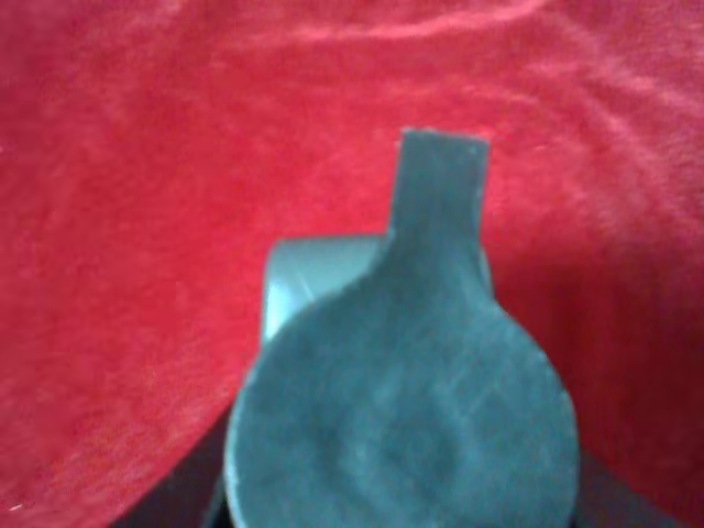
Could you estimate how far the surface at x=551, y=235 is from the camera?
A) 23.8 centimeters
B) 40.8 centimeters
A
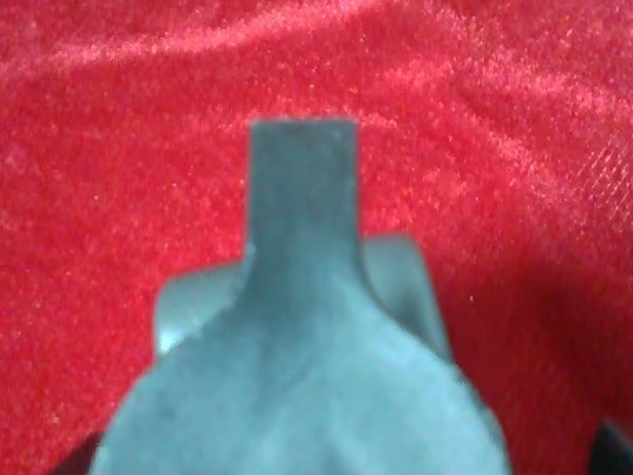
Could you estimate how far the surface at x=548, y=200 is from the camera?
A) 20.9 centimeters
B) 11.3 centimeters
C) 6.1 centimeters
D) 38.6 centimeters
A
